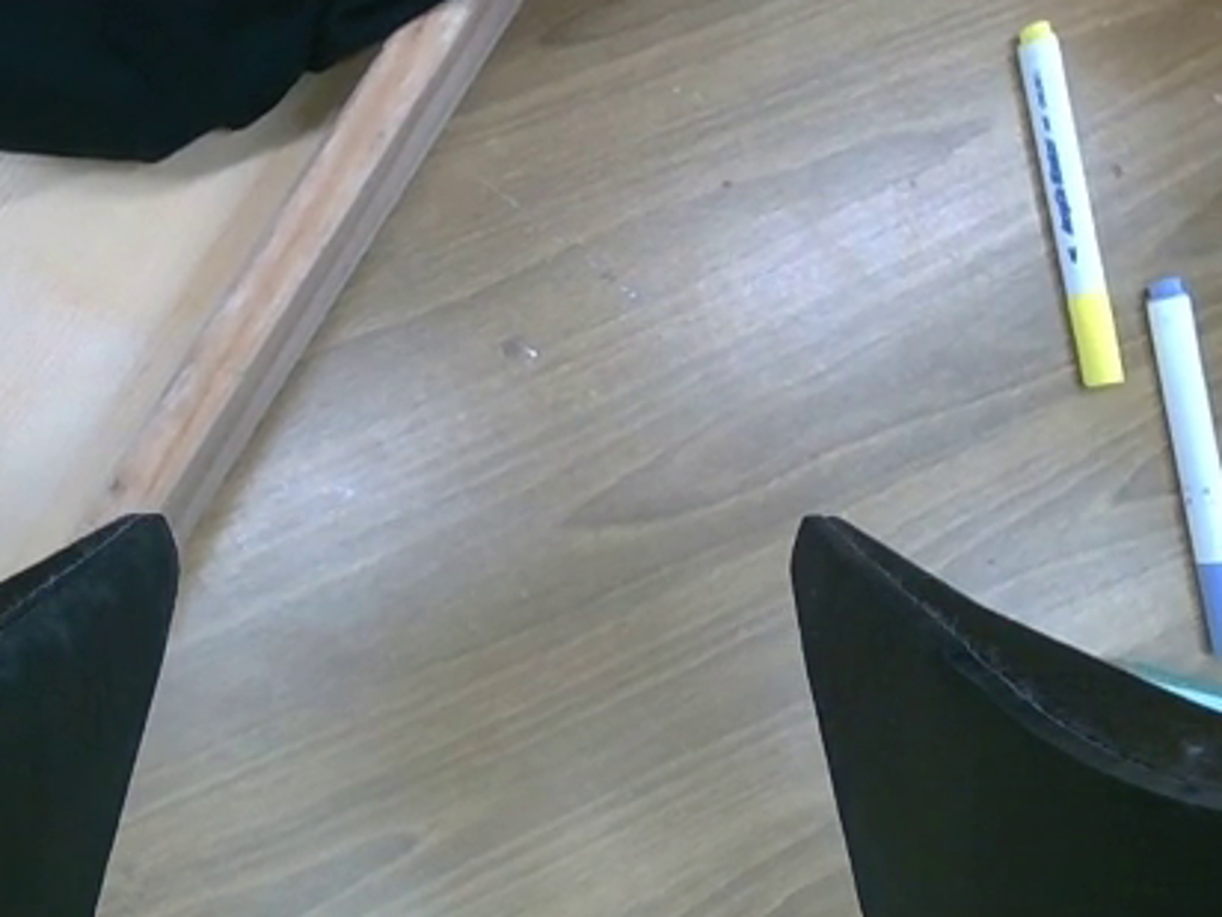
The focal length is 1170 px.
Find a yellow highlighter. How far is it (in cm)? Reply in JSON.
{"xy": [1039, 54], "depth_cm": 38.3}
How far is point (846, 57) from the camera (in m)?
0.388
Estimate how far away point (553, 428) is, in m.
0.367
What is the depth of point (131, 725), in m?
0.137
